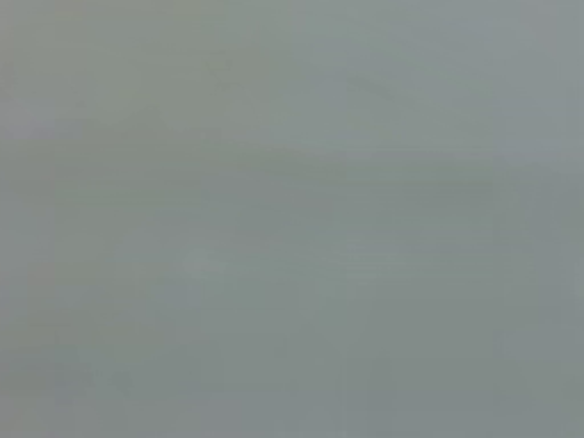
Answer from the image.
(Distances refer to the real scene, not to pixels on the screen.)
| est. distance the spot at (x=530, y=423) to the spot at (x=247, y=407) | 10.1 centimetres |
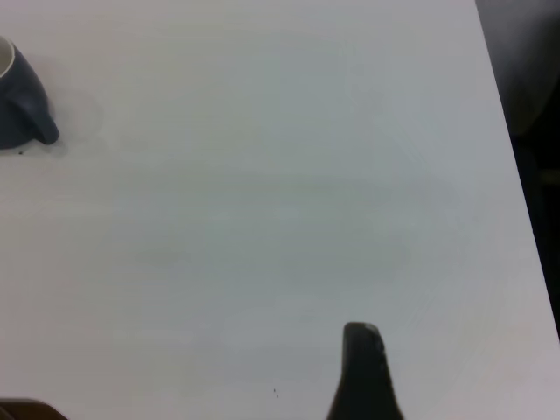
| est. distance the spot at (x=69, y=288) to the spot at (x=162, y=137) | 18.1 centimetres |
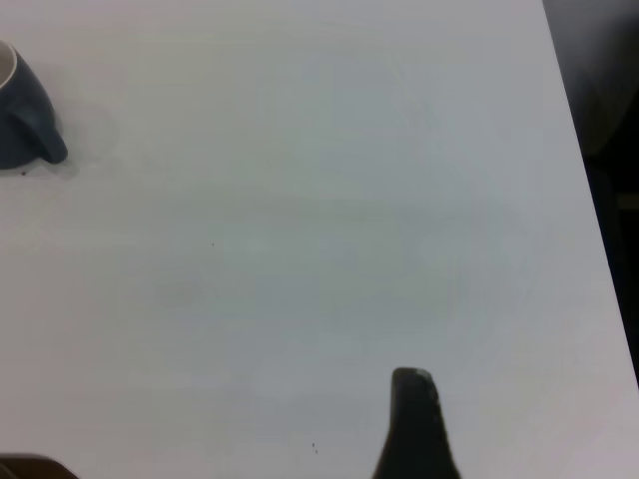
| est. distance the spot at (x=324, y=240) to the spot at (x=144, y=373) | 18.2 centimetres |
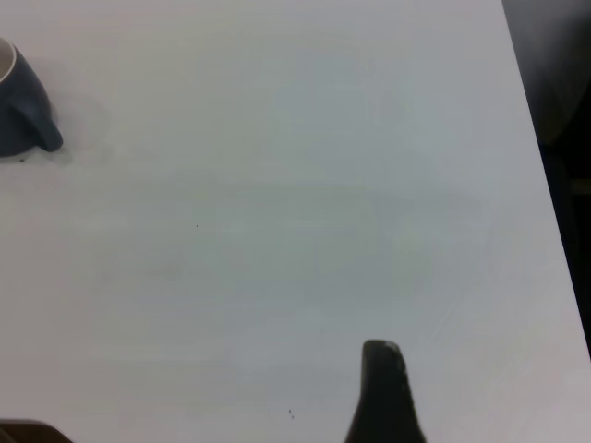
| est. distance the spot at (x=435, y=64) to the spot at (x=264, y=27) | 19.7 centimetres |
